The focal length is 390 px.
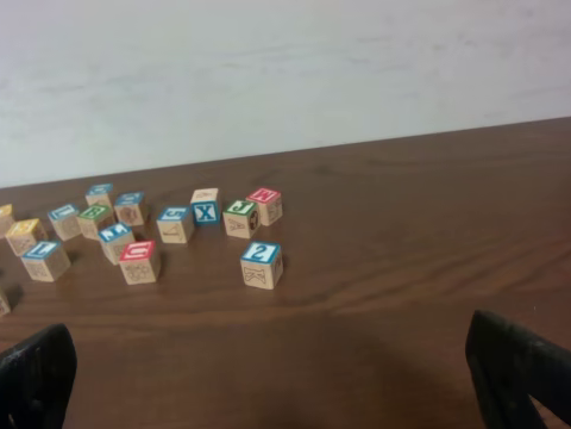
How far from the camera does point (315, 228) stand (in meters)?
0.430

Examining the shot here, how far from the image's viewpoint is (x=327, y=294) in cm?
34.2

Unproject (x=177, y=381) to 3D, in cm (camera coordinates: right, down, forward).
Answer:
(-7.9, 12.3, 27.8)

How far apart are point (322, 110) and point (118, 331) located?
423 mm

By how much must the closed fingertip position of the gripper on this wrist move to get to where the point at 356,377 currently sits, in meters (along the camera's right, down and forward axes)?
(0.055, 0.079, 0.177)

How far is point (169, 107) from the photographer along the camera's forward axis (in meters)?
0.565

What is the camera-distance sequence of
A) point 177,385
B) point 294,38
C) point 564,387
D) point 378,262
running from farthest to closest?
point 294,38, point 378,262, point 177,385, point 564,387

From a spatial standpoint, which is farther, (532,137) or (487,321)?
(532,137)

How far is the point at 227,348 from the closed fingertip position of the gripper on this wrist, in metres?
0.221

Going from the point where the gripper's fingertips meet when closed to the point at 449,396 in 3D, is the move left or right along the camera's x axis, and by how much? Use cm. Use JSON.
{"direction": "right", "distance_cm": 11.2}

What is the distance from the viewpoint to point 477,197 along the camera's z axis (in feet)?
1.501

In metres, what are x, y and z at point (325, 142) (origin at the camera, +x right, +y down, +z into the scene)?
(0.062, -0.115, 0.619)

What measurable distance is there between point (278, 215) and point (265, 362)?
0.645ft

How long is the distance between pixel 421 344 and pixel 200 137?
43.8 cm

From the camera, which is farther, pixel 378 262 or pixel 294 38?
pixel 294 38

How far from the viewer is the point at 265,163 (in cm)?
58.8

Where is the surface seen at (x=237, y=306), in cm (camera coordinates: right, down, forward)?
(-4.3, 8.1, 33.7)

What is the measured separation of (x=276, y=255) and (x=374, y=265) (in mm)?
96

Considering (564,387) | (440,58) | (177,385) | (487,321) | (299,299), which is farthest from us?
(440,58)

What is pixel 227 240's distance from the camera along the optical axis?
0.425 meters

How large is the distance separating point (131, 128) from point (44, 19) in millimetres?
175

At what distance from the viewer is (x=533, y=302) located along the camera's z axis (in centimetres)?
31.7

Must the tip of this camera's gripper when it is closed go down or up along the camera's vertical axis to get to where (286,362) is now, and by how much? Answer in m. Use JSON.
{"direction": "down", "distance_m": 0.075}

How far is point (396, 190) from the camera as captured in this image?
48.7 cm

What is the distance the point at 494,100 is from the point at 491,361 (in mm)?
628

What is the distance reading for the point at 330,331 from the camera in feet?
1.007

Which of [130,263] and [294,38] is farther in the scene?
[294,38]
